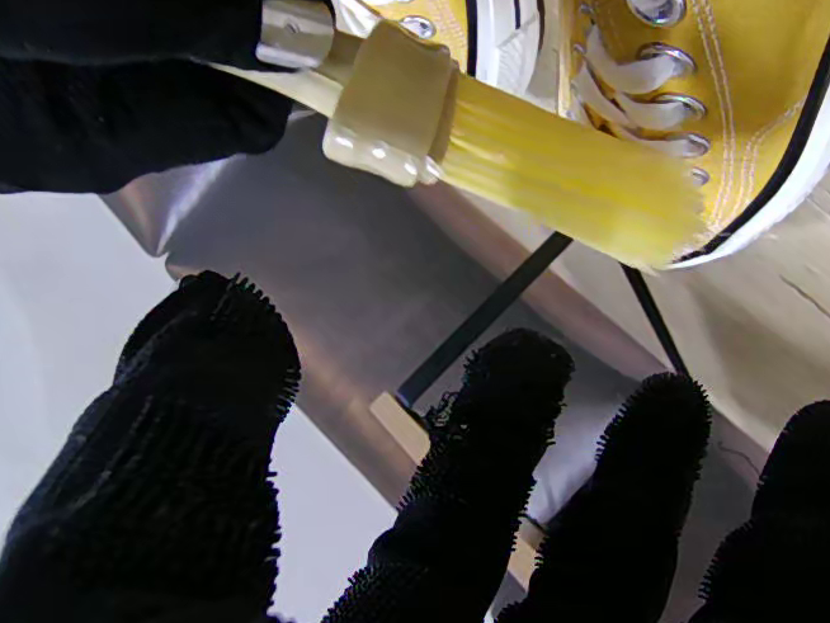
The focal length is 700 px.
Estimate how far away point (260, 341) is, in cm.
8.8
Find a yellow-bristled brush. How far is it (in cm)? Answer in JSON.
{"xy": [427, 128], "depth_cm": 13.7}
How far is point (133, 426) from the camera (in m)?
0.071
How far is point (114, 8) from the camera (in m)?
0.114
